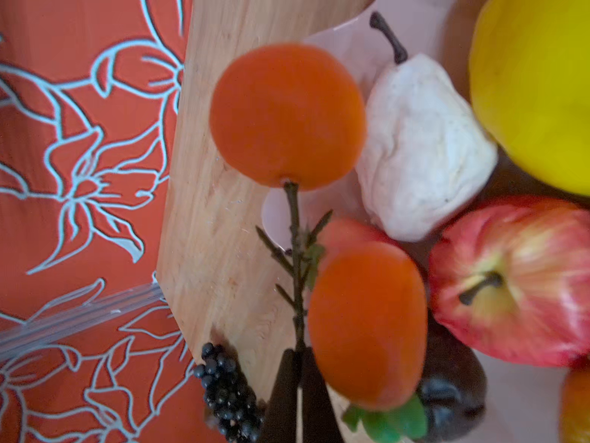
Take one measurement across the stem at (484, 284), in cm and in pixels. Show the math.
Actual size: about 1.8 cm
Opposite edges: (459, 300), (500, 275)
Size in the image = sqrt((500 - 459)^2 + (300 - 275)^2) = 48 px
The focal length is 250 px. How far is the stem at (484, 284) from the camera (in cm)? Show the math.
Depth = focal length * actual size / size in the image = 250 * 1.8 / 48 = 9.4 cm
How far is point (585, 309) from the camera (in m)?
0.082
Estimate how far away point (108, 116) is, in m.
0.359
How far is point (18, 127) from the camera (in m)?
0.310
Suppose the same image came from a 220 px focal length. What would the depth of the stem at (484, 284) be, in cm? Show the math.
Depth = focal length * actual size / size in the image = 220 * 1.8 / 48 = 8.2 cm
